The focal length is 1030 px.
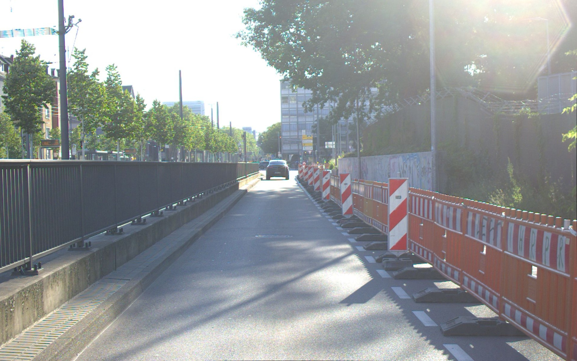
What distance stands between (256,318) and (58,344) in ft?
8.93

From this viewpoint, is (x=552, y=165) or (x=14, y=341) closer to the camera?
(x=14, y=341)

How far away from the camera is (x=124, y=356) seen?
26.9ft

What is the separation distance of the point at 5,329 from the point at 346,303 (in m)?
4.93

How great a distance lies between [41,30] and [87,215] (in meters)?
33.9

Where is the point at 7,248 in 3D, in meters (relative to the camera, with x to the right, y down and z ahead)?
(-2.25, 0.57, 8.29)

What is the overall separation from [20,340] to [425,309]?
4699 millimetres

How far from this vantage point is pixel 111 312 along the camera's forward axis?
960 centimetres

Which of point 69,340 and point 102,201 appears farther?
point 102,201

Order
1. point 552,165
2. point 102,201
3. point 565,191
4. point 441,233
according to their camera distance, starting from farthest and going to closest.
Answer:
point 552,165 → point 565,191 → point 441,233 → point 102,201

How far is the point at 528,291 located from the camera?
8.50 m

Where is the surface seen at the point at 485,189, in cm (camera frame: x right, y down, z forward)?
(536, 35, 2773)

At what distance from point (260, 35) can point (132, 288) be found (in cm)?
5351

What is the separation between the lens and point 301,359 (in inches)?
324

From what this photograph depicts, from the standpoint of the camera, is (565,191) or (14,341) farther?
(565,191)

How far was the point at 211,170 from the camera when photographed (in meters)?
30.8

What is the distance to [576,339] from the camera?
7.04 meters

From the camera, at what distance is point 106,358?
8.20 metres

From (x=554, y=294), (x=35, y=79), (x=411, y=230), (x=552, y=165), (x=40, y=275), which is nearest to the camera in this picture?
(x=554, y=294)

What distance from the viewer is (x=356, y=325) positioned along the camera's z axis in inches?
393

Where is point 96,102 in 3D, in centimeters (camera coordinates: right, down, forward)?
(-868, -338, 4701)

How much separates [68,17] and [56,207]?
35.2 meters

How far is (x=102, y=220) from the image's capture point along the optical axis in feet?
41.2
